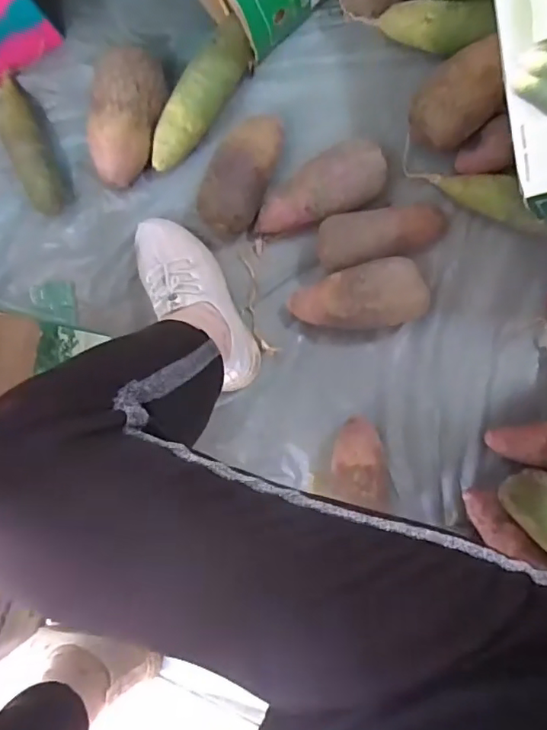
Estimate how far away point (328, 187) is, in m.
0.617
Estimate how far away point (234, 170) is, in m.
0.624
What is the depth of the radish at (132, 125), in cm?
67.3
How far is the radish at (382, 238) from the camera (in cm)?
64.3
